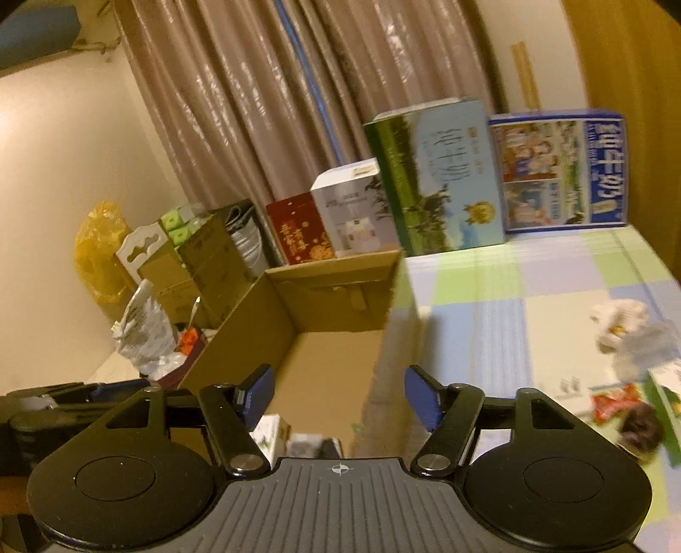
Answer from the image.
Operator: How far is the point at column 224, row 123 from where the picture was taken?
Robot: Around 139.2 cm.
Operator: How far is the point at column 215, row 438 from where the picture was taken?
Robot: Around 6.3 cm.
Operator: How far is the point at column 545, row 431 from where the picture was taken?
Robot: Around 5.8 cm.
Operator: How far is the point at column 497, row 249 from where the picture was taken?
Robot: Around 52.7 cm.
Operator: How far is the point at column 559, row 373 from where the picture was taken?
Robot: Around 29.6 cm.
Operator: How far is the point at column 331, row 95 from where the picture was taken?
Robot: Around 121.0 cm.
